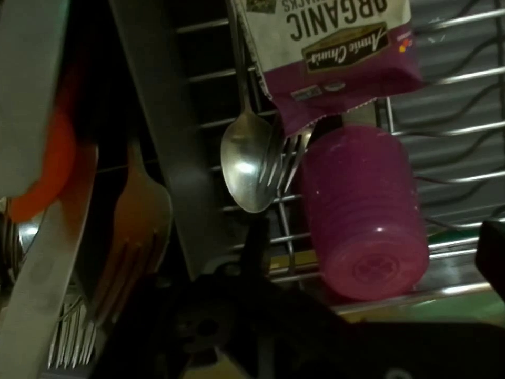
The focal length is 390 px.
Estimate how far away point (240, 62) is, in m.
0.245
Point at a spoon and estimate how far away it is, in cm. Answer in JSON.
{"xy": [245, 163], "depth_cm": 25.5}
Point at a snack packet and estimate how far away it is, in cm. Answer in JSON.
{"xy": [339, 58], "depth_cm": 20.1}
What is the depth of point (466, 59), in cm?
26.7
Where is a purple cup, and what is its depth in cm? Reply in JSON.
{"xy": [365, 210], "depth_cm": 19.1}
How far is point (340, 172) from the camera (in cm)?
21.3
